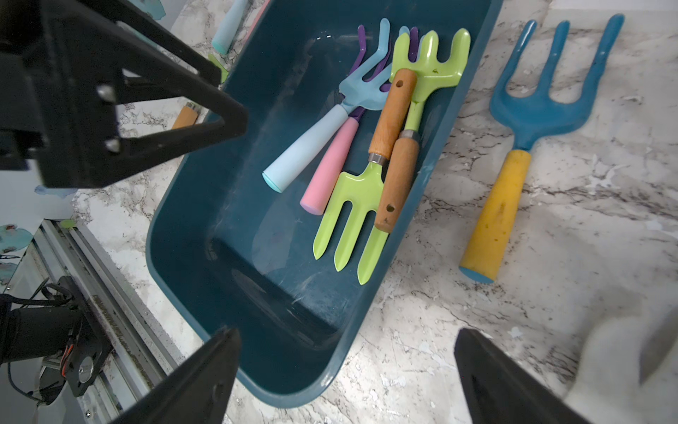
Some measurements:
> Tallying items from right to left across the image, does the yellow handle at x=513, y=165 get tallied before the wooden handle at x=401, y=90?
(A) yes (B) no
(A)
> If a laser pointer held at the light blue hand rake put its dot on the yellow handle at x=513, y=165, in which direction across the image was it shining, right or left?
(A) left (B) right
(B)
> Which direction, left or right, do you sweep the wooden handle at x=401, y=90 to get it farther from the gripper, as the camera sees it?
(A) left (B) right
(B)
